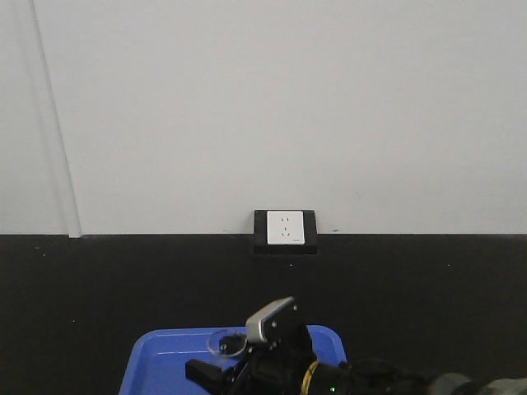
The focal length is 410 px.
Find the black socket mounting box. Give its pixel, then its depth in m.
(261, 245), 0.921 m
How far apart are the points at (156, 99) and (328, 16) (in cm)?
39.4
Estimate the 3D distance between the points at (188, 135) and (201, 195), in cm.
14.9
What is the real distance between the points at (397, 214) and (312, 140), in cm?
29.0
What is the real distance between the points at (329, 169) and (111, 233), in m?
0.56
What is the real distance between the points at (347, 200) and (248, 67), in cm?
38.6
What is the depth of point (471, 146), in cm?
92.1
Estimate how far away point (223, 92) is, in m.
0.86
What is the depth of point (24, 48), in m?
0.81
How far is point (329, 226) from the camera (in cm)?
100.0
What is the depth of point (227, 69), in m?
0.84
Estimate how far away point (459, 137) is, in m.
0.92
